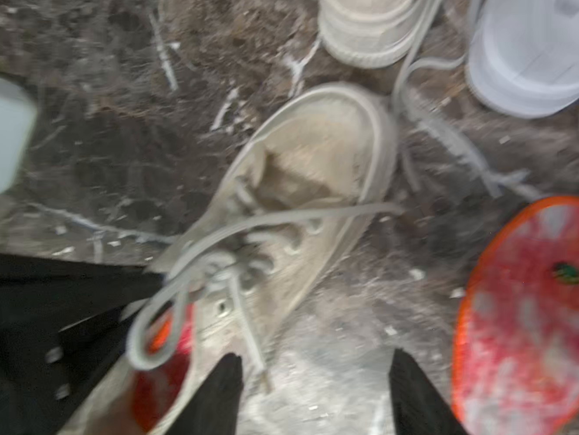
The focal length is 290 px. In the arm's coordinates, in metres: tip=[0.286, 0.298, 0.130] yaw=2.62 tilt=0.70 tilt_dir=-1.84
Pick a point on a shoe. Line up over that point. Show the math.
Shoe: pixel (309, 176)
Spot straight below the gripper: (347, 313)
Gap right in the picture ≈ -0.018 m
Gap up in the picture ≈ 0.080 m
Picture right, in the arm's axes = (cos(yaw), sin(yaw)) = (cos(2.62), sin(2.62)) = (-0.867, 0.498)
Picture up, in the arm's axes = (-sin(yaw), cos(yaw)) = (-0.498, -0.867)
Move = gap right × picture right + gap up × picture up = -0.018 × (-0.867, 0.498) + 0.080 × (-0.498, -0.867) = (-0.024, -0.078) m
New position = tip + move = (0.286, 0.298) + (-0.024, -0.078) = (0.262, 0.220) m
Length of the move = √((-0.024)² + (-0.078)²) = 0.082 m
Lined up before moving (within 0.02 m)? 0.082 ≥ 0.02, so no
